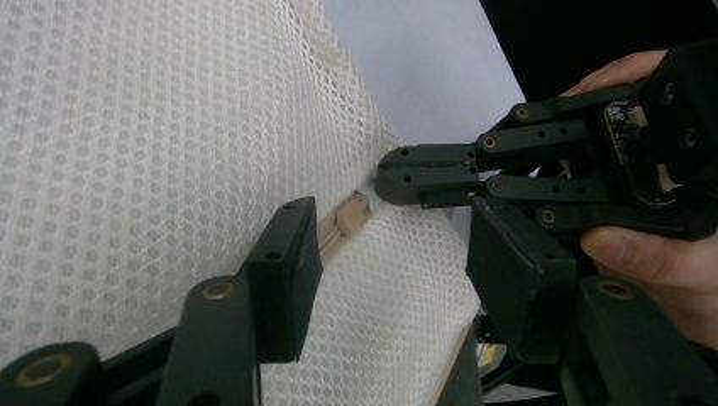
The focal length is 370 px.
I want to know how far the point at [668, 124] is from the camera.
0.138 m
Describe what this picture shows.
Two dark mechanical grippers, one of them held by a hand, are positioned around a zipper on a piece of mesh fabric.
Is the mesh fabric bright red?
No, it's white.
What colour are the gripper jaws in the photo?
The gripper jaws are black.
